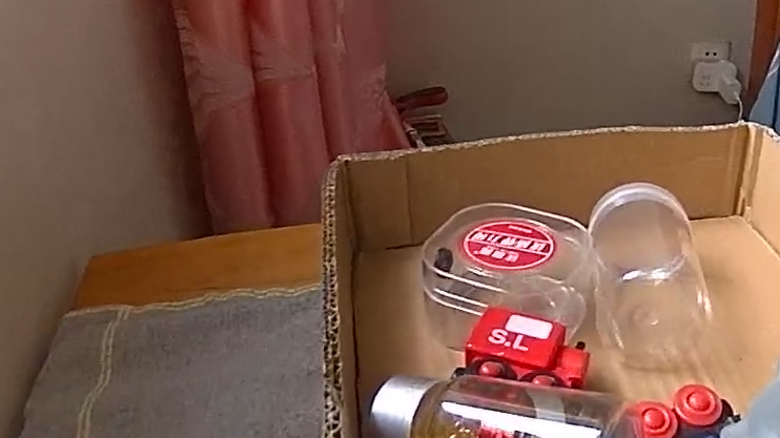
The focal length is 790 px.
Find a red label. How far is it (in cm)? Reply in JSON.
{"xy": [506, 246], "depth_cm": 36.3}
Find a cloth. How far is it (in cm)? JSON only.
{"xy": [190, 402], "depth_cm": 35.9}
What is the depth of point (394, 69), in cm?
137.6
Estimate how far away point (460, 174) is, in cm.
42.2
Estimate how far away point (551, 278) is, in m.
0.34
